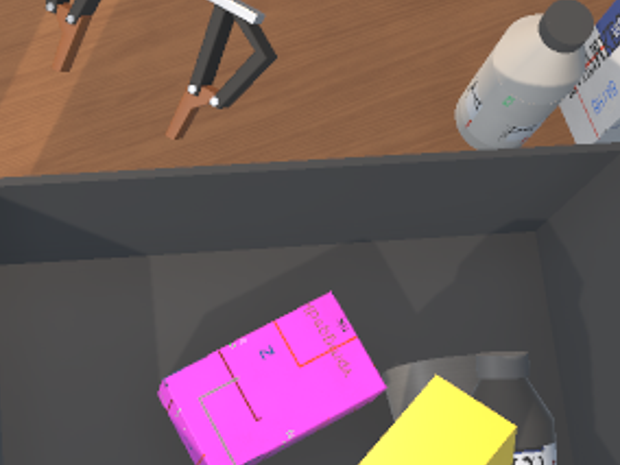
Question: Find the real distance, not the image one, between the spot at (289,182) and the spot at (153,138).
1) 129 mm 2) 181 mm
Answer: 2

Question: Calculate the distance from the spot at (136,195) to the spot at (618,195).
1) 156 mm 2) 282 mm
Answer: 2

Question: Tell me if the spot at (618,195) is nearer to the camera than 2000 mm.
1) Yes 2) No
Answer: 1

